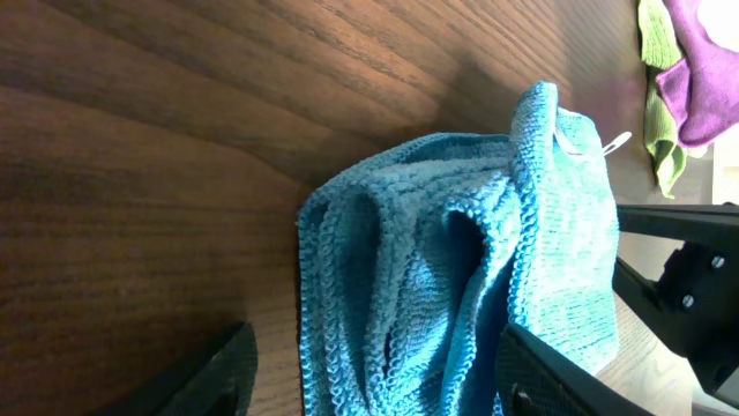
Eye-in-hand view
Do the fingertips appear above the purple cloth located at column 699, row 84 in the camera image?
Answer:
No.
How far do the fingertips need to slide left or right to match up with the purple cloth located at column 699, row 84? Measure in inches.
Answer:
Right 12.7 in.
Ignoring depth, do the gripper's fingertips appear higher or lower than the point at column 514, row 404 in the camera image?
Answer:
Higher.
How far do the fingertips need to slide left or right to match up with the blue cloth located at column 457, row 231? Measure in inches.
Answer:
Right 0.9 in.
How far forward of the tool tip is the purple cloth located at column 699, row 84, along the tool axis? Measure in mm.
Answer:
313 mm.
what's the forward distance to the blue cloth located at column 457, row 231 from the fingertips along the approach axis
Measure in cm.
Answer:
1.4 cm.
